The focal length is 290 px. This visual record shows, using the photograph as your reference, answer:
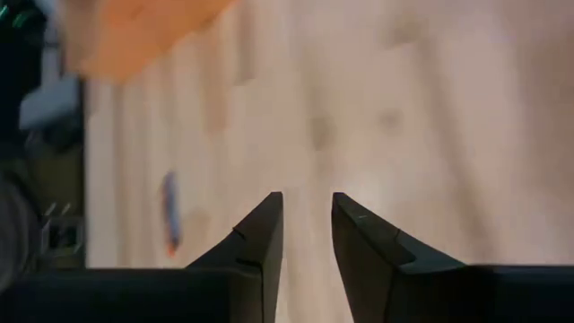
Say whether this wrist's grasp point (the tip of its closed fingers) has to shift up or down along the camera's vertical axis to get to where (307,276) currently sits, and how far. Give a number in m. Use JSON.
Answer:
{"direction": "down", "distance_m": 0.093}

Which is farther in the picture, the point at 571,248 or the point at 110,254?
the point at 110,254

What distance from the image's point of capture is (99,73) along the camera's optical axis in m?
0.397

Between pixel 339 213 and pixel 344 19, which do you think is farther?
pixel 344 19

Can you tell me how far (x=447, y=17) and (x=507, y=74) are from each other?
0.231 ft

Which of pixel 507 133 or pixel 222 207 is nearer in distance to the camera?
pixel 507 133

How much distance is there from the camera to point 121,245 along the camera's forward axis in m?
0.397

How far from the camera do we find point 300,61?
311 millimetres

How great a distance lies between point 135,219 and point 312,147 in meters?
0.265

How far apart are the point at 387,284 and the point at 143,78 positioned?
1.463ft

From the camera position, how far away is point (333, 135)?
0.936 ft

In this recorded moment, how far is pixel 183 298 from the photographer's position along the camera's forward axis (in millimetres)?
35

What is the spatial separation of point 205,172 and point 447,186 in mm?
253

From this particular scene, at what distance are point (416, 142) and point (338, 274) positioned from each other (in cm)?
13.7

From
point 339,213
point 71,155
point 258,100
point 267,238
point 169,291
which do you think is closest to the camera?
point 169,291

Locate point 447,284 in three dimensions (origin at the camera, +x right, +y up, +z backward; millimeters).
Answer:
(25, -20, -45)

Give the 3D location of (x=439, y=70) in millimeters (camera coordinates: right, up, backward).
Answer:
(133, 77, -251)

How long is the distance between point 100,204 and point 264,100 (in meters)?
0.298

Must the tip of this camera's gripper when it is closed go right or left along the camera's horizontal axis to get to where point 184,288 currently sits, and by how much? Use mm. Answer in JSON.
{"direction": "left", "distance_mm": 22}

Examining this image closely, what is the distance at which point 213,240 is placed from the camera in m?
0.331

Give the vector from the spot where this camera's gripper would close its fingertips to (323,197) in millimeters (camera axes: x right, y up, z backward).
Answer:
(26, -18, -173)

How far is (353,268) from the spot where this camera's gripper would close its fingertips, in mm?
30

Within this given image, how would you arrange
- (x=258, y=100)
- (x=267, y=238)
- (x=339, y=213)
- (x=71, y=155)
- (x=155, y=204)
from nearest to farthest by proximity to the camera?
1. (x=267, y=238)
2. (x=339, y=213)
3. (x=258, y=100)
4. (x=155, y=204)
5. (x=71, y=155)

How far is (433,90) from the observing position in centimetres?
25.1

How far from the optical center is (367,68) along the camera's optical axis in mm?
279

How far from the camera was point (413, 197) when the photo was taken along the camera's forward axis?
247 mm

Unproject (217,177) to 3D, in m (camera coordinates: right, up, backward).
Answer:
(-0.078, -0.020, -0.340)
